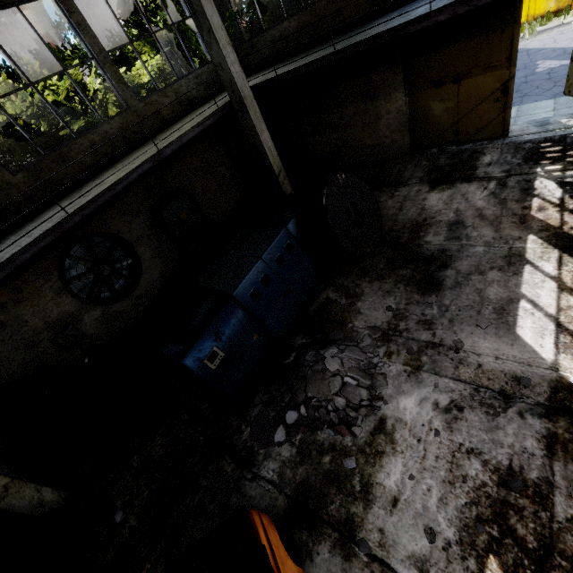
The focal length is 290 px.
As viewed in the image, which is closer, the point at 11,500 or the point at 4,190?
the point at 11,500

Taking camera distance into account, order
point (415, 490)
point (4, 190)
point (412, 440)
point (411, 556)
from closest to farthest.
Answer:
point (411, 556) → point (415, 490) → point (412, 440) → point (4, 190)

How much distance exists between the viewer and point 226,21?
10.0 metres

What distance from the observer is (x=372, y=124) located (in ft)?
33.2

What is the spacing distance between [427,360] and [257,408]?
334cm

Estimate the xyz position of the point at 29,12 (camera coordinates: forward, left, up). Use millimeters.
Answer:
(58562, 52615, 56092)

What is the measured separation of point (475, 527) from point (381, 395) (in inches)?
76.0

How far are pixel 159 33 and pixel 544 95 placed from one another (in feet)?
66.4

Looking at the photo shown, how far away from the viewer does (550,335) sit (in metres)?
4.60

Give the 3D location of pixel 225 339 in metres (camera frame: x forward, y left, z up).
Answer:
(5.41, 1.16, -1.01)

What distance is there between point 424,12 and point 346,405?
7824mm

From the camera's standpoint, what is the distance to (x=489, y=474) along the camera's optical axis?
3754 millimetres

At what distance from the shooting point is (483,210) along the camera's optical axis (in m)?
7.05

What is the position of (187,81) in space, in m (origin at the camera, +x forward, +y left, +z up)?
(9.84, 3.40, 7.05)

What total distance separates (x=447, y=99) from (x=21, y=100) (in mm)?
15284

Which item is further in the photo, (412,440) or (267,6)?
(267,6)

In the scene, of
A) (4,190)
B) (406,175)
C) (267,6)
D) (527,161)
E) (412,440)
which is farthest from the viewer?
(267,6)

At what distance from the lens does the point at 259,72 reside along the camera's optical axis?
10.7 m

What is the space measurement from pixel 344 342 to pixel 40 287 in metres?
7.81

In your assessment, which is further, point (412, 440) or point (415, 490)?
point (412, 440)

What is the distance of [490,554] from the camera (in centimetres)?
329

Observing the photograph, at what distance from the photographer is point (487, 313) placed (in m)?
5.24

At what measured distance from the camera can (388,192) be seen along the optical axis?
364 inches
